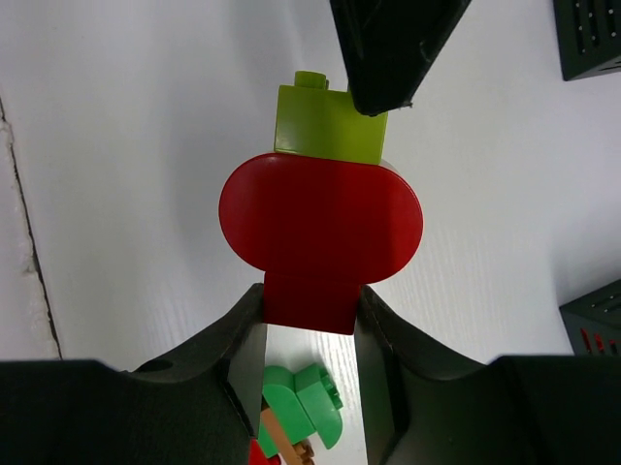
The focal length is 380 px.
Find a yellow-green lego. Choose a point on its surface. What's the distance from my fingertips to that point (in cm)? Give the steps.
Where the fingertips would meet: at (310, 292), depth ≈ 14.9 cm
Yellow-green lego: at (320, 125), depth ≈ 10.8 cm
Ahead = object depth − fingertip depth = 10.8 − 14.9 = -4.1 cm
Right of the fingertips ≈ 0.4 cm
Down from the fingertips ≈ -5.3 cm
Distance = √(ahead² + right² + down²) = √((-4.1)² + 0.4² + (-5.3)²) = 6.7 cm
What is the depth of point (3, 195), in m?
0.26
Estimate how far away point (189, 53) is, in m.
0.27
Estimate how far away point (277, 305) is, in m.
0.13
